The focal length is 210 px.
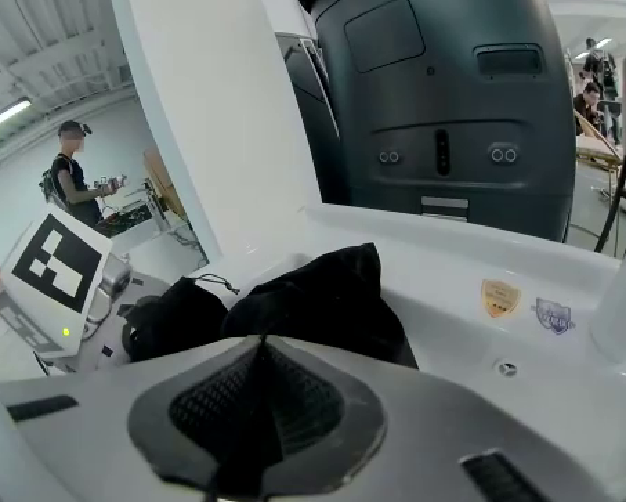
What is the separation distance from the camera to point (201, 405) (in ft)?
0.202

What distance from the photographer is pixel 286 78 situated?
1.020 ft

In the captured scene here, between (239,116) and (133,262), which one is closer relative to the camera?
(239,116)

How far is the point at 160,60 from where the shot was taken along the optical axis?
0.540 ft

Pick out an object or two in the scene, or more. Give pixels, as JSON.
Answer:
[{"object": "white tub", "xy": [469, 252]}, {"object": "grey machine", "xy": [441, 58]}, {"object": "small tub stickers", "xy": [496, 299]}, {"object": "person", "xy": [71, 174]}]

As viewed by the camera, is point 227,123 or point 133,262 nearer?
point 227,123

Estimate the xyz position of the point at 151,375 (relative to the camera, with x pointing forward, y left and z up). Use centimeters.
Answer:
(5.5, 5.5, -4.7)

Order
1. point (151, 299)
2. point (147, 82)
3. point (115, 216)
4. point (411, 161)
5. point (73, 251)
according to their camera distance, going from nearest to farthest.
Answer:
1. point (73, 251)
2. point (151, 299)
3. point (147, 82)
4. point (411, 161)
5. point (115, 216)

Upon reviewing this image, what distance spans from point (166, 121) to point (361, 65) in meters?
0.417

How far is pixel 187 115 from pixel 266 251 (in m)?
0.236

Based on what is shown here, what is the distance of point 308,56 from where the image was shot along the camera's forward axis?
0.638 metres

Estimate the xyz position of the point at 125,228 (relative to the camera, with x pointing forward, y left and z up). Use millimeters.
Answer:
(949, 1140, 118)

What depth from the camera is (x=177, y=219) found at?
0.632 metres

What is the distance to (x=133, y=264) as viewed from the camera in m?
0.436

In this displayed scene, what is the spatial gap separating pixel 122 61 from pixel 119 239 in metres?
2.769

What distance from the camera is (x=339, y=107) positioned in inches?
18.69

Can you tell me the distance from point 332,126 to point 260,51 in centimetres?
58.2

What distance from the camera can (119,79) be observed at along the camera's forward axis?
1.544 meters
